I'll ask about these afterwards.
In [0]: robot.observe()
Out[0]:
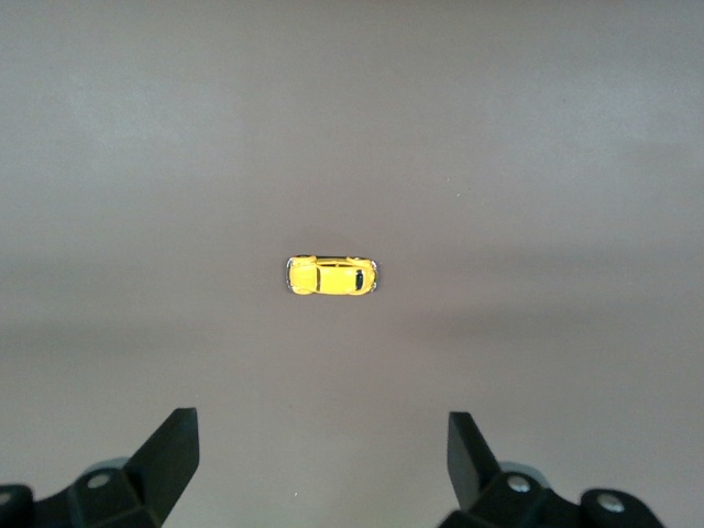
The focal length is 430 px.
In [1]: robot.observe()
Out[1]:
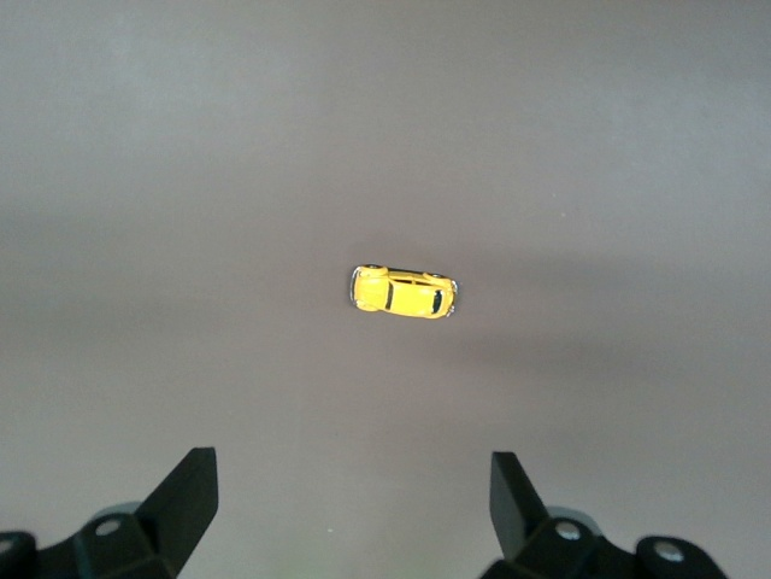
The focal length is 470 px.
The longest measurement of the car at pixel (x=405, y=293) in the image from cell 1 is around 111 millimeters.
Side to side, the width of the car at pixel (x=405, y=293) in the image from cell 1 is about 48 millimeters.
